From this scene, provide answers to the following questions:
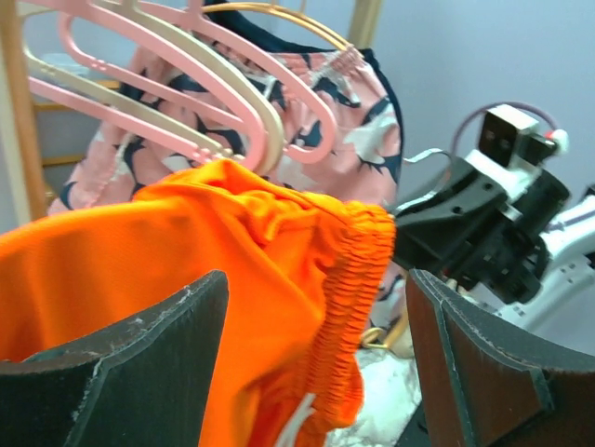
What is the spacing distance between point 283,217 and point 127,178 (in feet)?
1.659

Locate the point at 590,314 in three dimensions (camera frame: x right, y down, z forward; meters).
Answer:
(0.613, 0.190, 0.773)

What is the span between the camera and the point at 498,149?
32.7 cm

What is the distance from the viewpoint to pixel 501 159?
0.328 meters

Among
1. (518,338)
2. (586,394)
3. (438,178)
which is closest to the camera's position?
(586,394)

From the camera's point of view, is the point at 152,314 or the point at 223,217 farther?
the point at 223,217

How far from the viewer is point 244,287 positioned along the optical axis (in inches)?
9.22

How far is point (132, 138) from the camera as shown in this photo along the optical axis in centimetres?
65.5

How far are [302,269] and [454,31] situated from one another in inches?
29.03

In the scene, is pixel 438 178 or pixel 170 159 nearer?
pixel 438 178

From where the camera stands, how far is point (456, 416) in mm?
87

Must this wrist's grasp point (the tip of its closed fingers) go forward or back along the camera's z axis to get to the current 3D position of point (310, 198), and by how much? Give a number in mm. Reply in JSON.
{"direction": "forward", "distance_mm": 99}

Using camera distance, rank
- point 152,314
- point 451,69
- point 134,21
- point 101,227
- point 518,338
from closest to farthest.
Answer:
point 518,338 < point 152,314 < point 101,227 < point 134,21 < point 451,69

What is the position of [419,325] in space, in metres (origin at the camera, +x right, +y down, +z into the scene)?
(0.039, 0.032, 0.123)

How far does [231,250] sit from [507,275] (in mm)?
318

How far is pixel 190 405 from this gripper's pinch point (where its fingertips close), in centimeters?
6.0

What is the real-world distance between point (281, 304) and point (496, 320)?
0.162 meters

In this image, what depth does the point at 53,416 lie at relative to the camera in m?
0.059

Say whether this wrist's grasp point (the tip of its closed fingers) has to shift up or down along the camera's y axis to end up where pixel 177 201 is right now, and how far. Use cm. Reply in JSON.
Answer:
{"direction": "up", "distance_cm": 3.2}

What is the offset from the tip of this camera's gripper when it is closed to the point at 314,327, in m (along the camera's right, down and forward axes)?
(0.003, 0.044, 0.102)

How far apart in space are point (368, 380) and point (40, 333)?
1.866 feet

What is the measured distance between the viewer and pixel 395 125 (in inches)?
22.07

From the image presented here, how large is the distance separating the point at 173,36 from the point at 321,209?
0.274m

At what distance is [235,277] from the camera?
0.760 ft

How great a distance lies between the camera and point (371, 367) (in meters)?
0.702

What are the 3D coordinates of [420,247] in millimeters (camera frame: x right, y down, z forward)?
(100, 19, 317)

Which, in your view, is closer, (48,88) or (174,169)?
(48,88)
